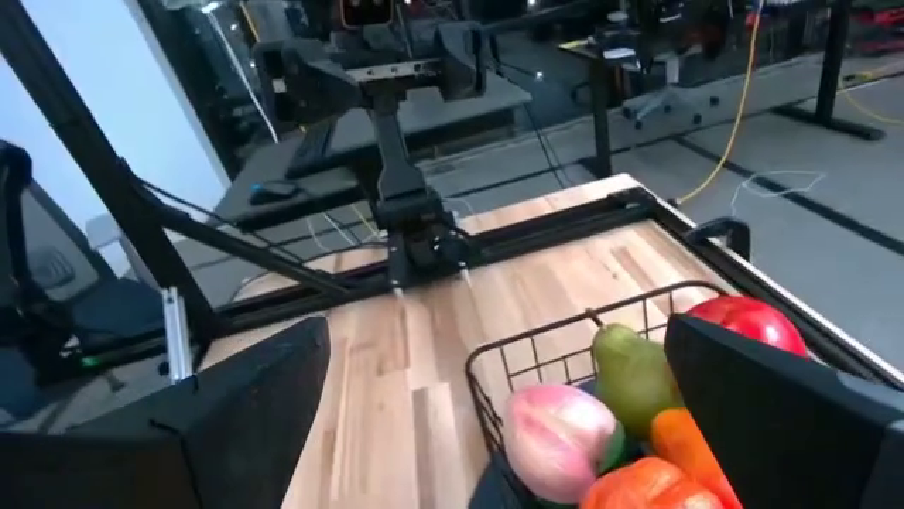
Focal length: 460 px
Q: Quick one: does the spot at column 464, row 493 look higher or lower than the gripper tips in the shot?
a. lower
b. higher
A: a
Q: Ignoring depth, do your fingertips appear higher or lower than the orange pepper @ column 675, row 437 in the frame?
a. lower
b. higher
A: b
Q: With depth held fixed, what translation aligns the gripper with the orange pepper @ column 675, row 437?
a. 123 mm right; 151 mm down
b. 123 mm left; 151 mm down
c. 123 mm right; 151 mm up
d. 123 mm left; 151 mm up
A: a
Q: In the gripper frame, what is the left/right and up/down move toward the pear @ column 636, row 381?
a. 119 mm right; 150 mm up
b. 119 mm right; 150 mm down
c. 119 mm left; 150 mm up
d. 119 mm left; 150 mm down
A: b
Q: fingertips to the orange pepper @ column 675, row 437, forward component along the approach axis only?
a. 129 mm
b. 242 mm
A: a
